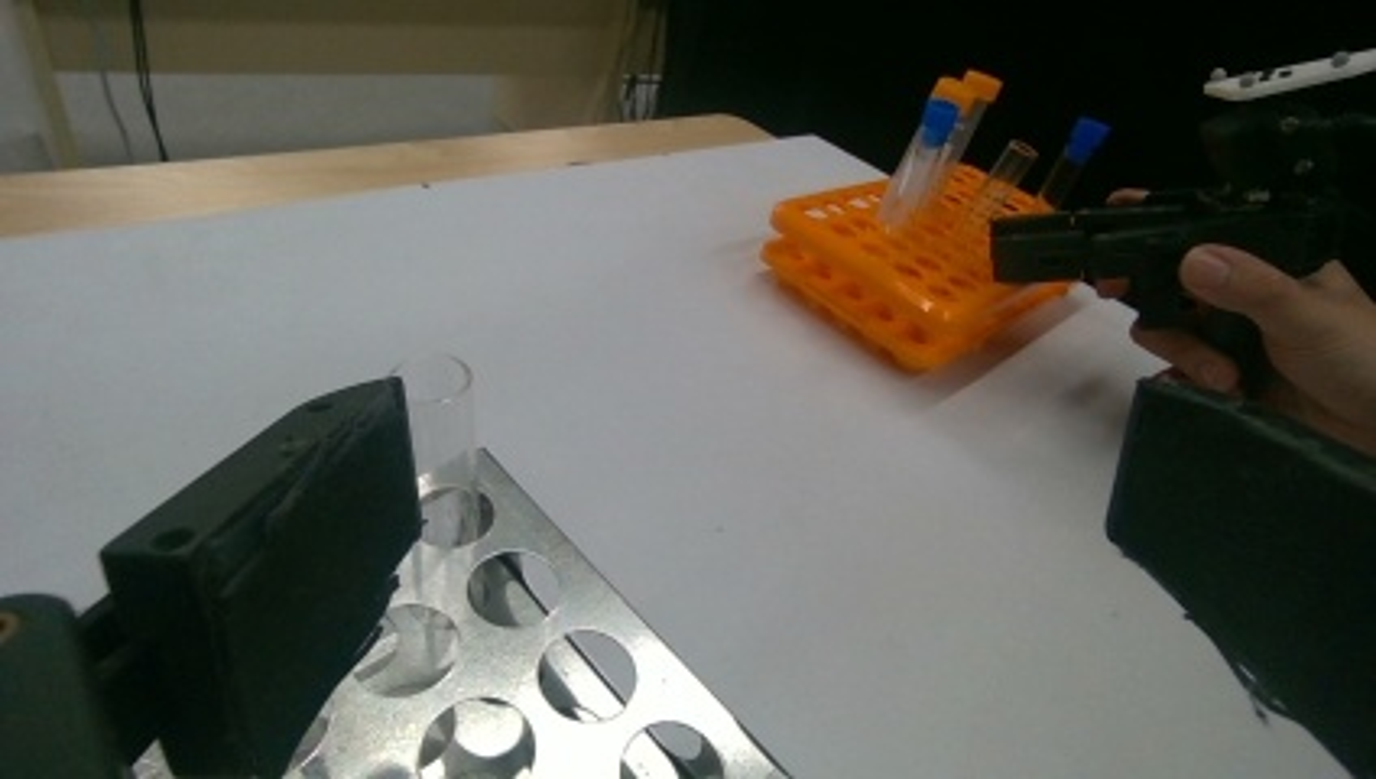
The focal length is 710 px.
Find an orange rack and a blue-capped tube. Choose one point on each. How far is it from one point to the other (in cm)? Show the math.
Orange rack: at (900, 284), depth ≈ 35.4 cm
Blue-capped tube: at (913, 176), depth ≈ 36.7 cm
Difference in the image plane ≈ 5.9 cm
Depth difference = 36.7 - 35.4 = 1.3 cm
Total distance = sqrt(difference in the image plane^2 + depth difference^2) = sqrt(5.9^2 + 1.3^2) = 6.0 cm
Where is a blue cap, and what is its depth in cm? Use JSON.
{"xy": [1092, 131], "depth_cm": 37.1}
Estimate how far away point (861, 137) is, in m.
1.333
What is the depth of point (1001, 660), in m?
0.249
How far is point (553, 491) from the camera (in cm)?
26.1
